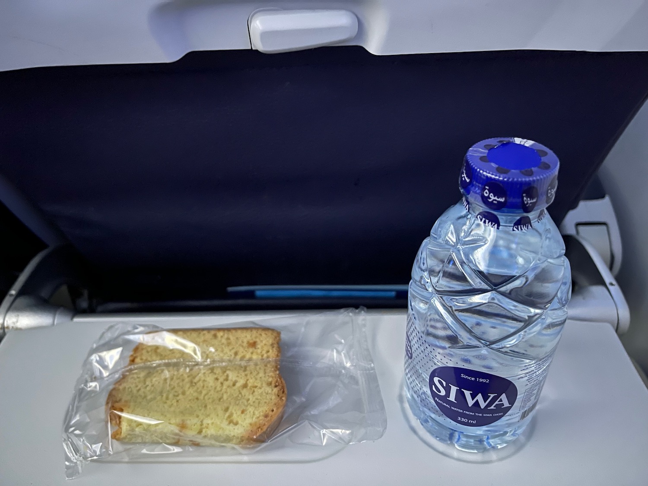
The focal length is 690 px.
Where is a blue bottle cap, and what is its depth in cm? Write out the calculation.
Pixel: (509, 176)
Edges: (461, 172), (557, 178)
Size in pixels = √((557 - 461)² + (178 - 172)²) = 96 px
True size ≈ 3.6 cm
Depth = focal length · true size / size in pixels = 690 · 3.6 / 96 = 25.9 cm
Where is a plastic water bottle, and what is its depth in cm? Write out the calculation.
Pixel: (488, 300)
Edges: (459, 448), (516, 140)
Size in pixels = √((516 - 459)² + (448 - 140)²) = 313 px
True size ≈ 14.6 cm
Depth = focal length · true size / size in pixels = 690 · 14.6 / 313 = 32.2 cm
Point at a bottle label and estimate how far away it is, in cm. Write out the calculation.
Pixel: (468, 384)
Edges: (405, 365), (536, 404)
Size in pixels = √((536 - 405)² + (404 - 365)²) = 137 px
True size ≈ 6.2 cm
Depth = focal length · true size / size in pixels = 690 · 6.2 / 137 = 31.2 cm
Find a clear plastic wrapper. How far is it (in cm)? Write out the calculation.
Pixel: (174, 358)
Edges: (68, 408), (376, 379)
Size in pixels = √((376 - 68)² + (408 - 379)²) = 309 px
True size ≈ 16.2 cm
Depth = focal length · true size / size in pixels = 690 · 16.2 / 309 = 36.2 cm
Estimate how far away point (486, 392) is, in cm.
30.4
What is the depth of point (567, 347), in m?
0.386
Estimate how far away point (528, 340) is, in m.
0.331
